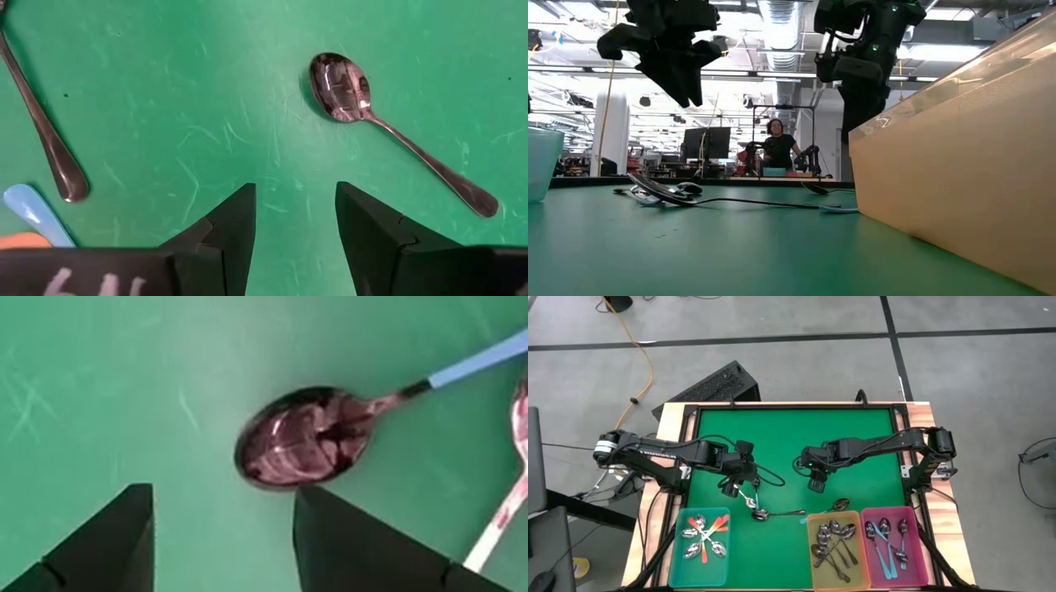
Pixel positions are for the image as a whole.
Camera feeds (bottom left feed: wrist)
Prompt: Could you estimate how far the blue-handled spoon at (x=302, y=434) is from the camera?
Response: 0.216 m

Prompt: How far is the spot at pixel (x=102, y=315) from me, looking through this camera?
Response: 0.239 m

Prompt: Okay, the spot at pixel (x=332, y=549) versus the spot at pixel (x=211, y=486): which one's closer to the camera?
Response: The spot at pixel (x=332, y=549)

Prompt: Can you measure the blue-handled spoon at (x=302, y=434) to the spot at pixel (x=439, y=497)?
Response: 0.050 m

